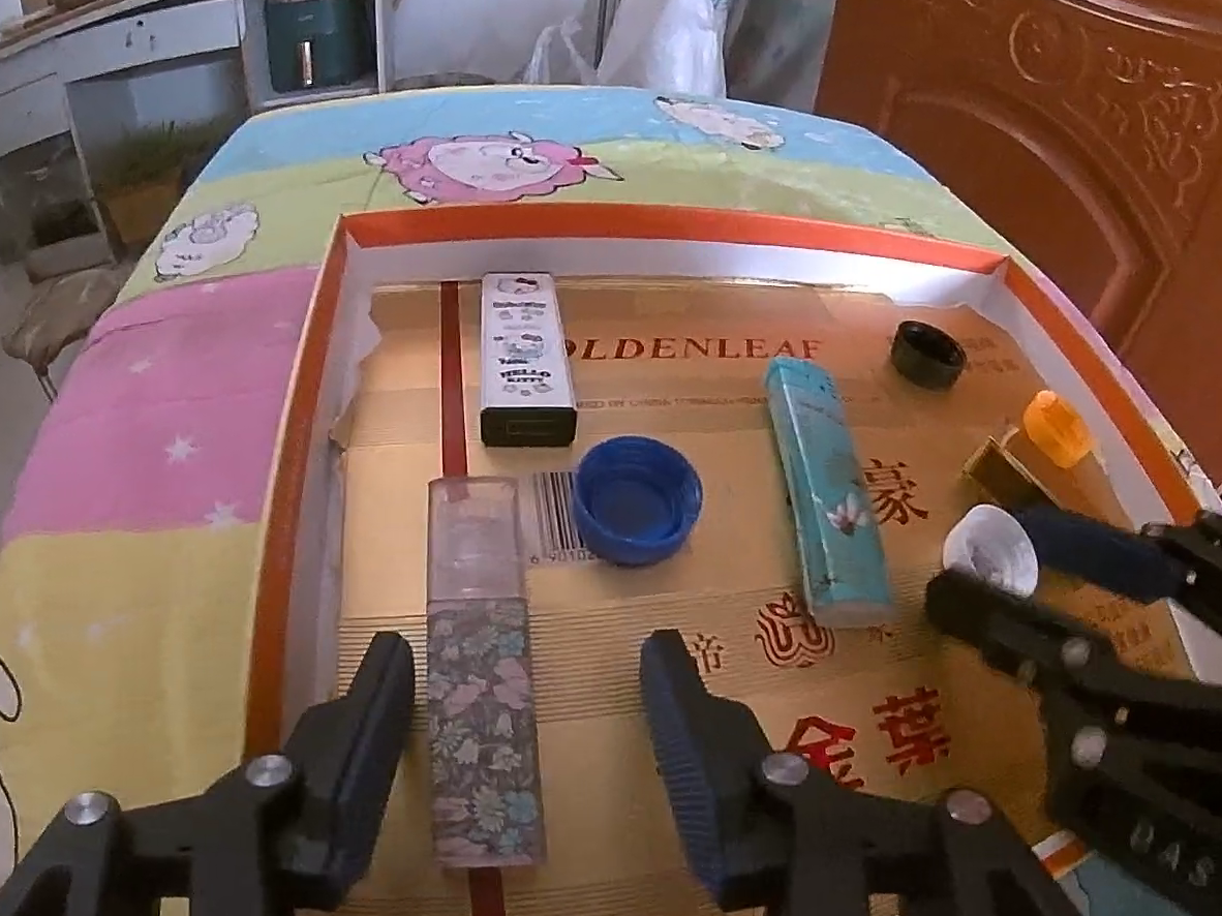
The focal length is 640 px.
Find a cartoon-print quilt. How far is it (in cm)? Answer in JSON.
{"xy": [103, 654], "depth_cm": 12.6}
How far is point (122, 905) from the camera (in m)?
0.053
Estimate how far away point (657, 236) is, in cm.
21.8
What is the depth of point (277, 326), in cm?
21.1
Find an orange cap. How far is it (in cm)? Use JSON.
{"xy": [1057, 430], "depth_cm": 17.6}
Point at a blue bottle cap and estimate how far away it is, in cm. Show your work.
Pixel: (638, 495)
Opposite edges: (574, 501), (701, 501)
Size in the image = 701 − 574 = 127 px
Physical size ≈ 3.0 cm
Distance = focal length × physical size / size in the image = 640 × 3.0 / 127 = 15.1 cm
